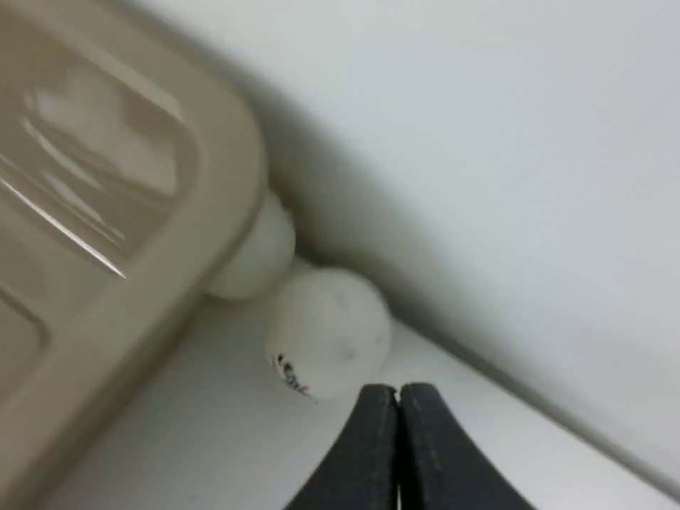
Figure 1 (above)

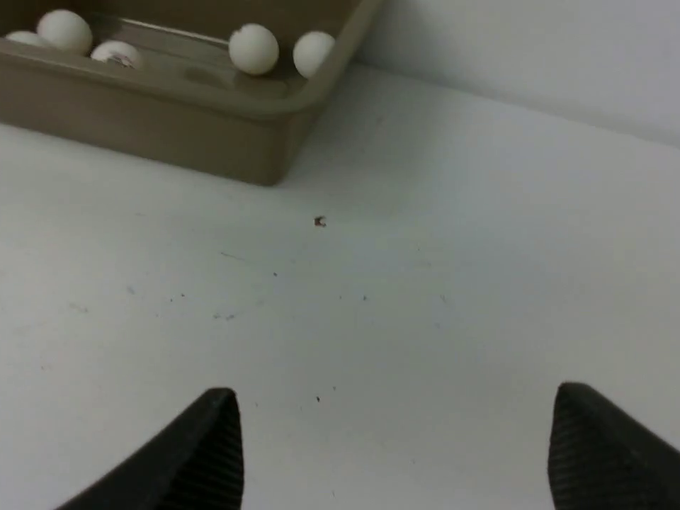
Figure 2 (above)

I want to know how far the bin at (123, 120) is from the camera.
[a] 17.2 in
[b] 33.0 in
a
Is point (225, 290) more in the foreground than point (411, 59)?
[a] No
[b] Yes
b
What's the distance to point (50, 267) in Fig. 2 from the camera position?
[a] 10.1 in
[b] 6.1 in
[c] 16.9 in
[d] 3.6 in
c
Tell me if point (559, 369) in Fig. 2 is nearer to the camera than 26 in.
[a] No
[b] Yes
b
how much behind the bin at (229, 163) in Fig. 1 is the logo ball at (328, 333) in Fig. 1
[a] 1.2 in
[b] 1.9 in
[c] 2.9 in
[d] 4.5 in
c
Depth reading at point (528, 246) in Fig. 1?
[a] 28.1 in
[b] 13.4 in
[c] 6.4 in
c
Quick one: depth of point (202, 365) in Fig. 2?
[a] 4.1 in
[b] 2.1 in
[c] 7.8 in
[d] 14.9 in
d
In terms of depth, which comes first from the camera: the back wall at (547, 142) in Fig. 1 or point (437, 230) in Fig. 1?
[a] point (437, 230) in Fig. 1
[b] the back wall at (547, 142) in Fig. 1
b
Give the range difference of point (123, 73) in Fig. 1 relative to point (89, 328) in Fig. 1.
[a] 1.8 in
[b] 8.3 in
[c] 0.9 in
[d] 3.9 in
c
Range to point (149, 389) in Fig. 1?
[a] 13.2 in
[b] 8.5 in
b
